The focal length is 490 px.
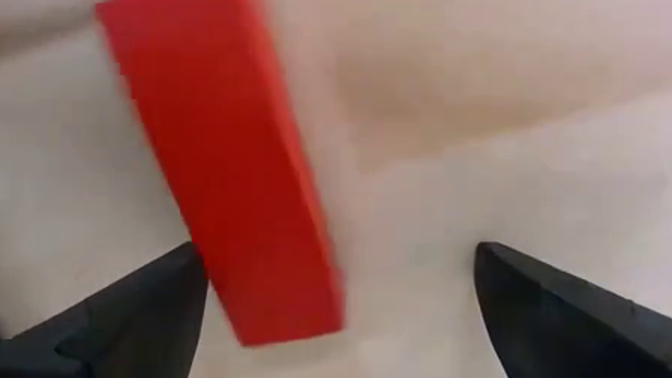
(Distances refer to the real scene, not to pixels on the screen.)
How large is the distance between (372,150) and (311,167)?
0.01m

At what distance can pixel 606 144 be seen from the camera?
109 mm

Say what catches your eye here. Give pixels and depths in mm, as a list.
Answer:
- red bar (225,146): 90 mm

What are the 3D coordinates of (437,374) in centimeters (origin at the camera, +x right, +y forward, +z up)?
(3.0, 14.6, -5.5)

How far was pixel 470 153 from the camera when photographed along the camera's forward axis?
11.1 cm

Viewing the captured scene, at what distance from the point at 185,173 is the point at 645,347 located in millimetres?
78

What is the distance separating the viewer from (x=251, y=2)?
0.276ft

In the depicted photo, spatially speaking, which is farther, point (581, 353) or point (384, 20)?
point (384, 20)

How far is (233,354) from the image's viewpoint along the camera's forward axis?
14.1 cm

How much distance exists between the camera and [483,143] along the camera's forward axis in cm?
11.0

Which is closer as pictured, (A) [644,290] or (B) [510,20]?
(B) [510,20]

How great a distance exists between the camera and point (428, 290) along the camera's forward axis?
0.427 feet

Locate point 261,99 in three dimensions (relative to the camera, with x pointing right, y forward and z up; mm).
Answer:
(-13, 87, 16)

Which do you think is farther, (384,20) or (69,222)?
(69,222)

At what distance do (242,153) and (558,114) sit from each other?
0.07 meters

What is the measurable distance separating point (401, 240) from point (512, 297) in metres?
0.04

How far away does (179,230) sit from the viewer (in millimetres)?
119

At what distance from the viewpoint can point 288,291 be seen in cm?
10.6
